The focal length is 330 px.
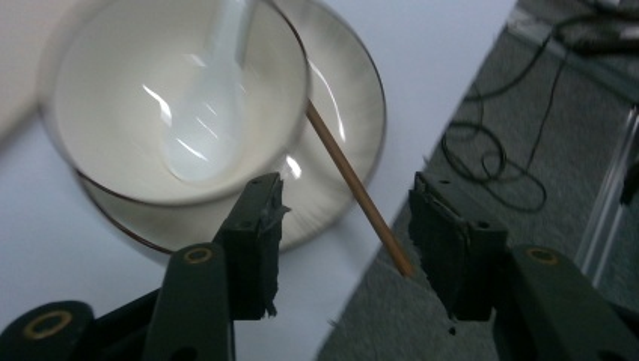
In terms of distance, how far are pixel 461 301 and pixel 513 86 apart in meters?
1.202

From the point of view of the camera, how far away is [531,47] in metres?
1.114

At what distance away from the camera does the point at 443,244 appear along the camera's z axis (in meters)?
0.080

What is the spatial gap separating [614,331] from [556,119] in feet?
4.131

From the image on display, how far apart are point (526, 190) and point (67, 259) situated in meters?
1.102

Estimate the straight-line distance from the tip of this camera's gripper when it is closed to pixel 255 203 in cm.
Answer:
3.9

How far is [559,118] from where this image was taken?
1.055 meters

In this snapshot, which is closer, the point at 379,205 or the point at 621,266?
the point at 379,205

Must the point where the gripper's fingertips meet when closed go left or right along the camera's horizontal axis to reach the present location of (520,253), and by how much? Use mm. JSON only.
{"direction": "right", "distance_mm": 32}

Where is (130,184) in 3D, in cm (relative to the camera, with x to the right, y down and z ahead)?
(-9.3, 0.2, 16.1)

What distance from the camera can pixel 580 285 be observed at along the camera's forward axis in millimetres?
58

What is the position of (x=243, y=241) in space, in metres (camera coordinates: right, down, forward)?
(-0.016, 0.013, 0.071)

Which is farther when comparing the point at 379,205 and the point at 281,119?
the point at 379,205

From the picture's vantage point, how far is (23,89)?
20.9 cm

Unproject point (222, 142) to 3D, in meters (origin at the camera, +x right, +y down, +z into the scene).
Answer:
(-0.053, -0.021, 0.179)

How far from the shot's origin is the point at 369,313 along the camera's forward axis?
851 millimetres

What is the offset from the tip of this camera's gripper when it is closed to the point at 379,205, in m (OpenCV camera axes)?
(0.032, 0.010, 0.108)

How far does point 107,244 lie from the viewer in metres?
0.195

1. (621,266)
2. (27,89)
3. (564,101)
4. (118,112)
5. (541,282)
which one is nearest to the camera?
(541,282)

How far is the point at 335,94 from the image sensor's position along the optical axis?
222 millimetres

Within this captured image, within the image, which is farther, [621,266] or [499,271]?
[621,266]

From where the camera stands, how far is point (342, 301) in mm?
204

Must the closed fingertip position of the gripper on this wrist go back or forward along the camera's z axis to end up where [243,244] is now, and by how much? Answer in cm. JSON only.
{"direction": "back", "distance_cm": 4.1}

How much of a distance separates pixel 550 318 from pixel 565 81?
136.1cm

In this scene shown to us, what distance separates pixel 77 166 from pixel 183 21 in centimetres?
8.9

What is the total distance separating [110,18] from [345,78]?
0.135 meters

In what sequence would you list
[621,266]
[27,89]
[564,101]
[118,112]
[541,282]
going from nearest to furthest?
[541,282], [118,112], [27,89], [621,266], [564,101]
